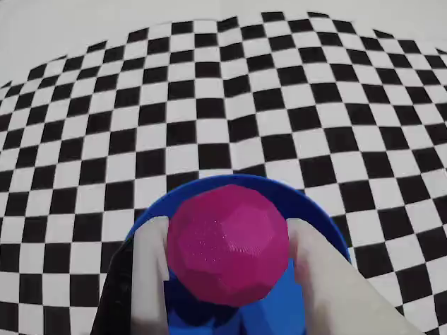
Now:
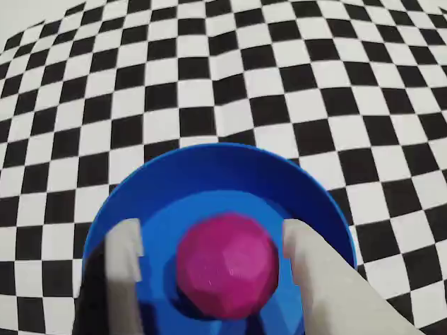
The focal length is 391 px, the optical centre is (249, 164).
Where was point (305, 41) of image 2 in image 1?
[311, 85]
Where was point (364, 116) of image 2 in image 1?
[363, 153]
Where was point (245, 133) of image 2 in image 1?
[257, 167]
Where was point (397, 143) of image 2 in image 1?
[392, 175]
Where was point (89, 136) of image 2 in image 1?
[115, 165]
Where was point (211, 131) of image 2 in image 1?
[227, 165]
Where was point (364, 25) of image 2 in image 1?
[364, 69]
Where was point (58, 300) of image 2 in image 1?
[84, 309]
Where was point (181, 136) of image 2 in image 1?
[200, 168]
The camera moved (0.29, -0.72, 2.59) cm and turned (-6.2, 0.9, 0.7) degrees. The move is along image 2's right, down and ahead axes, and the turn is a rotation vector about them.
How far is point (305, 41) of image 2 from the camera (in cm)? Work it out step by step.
Match in image 1: (311, 85)
Lens distortion: too large to triangulate
Depth by eye ≈ 23.5 cm
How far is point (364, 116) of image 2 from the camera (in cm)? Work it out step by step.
Match in image 1: (363, 153)
Lens distortion: too large to triangulate
Depth by eye ≈ 21.0 cm
